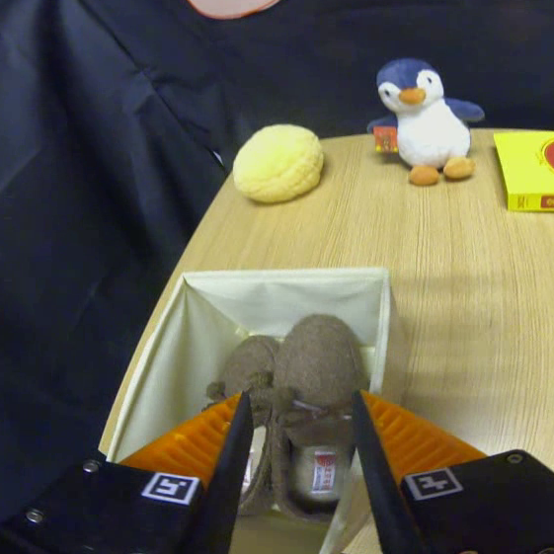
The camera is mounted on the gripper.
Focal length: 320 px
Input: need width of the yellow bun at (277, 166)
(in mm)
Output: 153mm.
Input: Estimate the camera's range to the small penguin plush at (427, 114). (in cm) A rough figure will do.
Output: 41cm.
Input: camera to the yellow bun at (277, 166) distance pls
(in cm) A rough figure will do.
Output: 51cm.
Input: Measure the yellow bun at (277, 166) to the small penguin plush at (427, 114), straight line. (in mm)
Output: 259mm.
